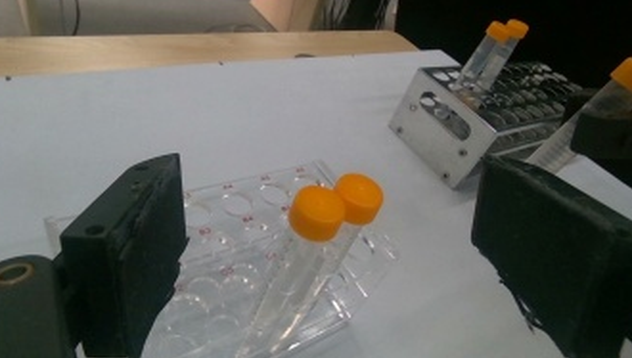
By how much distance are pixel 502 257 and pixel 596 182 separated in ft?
1.677

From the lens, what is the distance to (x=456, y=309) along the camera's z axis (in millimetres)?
307

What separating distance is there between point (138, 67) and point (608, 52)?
104.9cm

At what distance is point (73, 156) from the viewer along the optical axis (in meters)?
0.291

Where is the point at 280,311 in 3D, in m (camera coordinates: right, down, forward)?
(-0.017, 0.063, 0.199)

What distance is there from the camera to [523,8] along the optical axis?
44.85 inches

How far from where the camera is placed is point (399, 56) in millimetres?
610

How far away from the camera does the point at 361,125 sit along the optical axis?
444mm

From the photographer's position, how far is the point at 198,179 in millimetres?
316

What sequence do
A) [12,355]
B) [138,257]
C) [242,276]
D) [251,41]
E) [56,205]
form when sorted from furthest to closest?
[251,41] > [56,205] > [242,276] > [138,257] > [12,355]

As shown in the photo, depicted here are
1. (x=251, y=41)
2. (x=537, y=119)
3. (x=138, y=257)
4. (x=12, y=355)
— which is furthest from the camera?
(x=251, y=41)

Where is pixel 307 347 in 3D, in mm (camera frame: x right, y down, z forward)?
(-6, 100, 249)

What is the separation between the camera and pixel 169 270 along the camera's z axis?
0.276 feet

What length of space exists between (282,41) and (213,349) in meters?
0.475

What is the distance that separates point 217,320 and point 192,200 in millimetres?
66

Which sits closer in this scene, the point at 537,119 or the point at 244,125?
the point at 244,125

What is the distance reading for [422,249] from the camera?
0.341 m

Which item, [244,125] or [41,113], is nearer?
[41,113]

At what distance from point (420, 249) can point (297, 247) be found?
199mm

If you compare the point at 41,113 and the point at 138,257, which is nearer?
the point at 138,257

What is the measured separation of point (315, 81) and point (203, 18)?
5.967ft

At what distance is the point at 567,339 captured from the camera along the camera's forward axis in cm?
7.6

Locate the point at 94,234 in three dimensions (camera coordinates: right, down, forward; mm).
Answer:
(-35, 9, 63)
